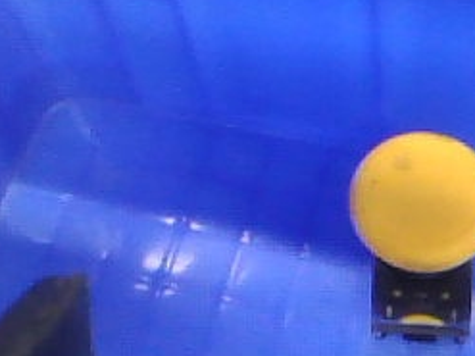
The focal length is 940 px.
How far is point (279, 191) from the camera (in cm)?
33.6
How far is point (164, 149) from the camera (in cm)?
35.0
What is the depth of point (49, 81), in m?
0.352
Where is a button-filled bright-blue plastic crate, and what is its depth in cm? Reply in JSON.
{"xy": [39, 2], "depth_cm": 31.5}
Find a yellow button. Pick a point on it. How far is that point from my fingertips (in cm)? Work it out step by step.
Where the fingertips would meet: at (307, 336), depth ≈ 11.7 cm
Yellow button: at (424, 195), depth ≈ 24.5 cm
Forward = object depth - fingertip depth = 24.5 - 11.7 = 12.8 cm
Right of the fingertips ≈ 3.4 cm
Down from the fingertips ≈ -0.1 cm
Straight-line distance = sqrt(forward^2 + right^2 + down^2) = sqrt(12.8^2 + 3.4^2 + (-0.1)^2) = 13.2 cm
